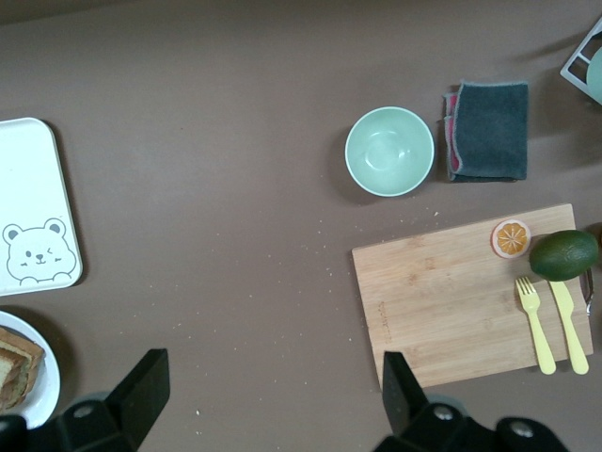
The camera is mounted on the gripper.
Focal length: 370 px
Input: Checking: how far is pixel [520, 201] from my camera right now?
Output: 21 inches
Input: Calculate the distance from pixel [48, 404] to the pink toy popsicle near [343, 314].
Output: I can't see the pink toy popsicle here.
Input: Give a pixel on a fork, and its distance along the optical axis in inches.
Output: [535, 323], 21 inches
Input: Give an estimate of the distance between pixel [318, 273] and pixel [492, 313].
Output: 11 inches
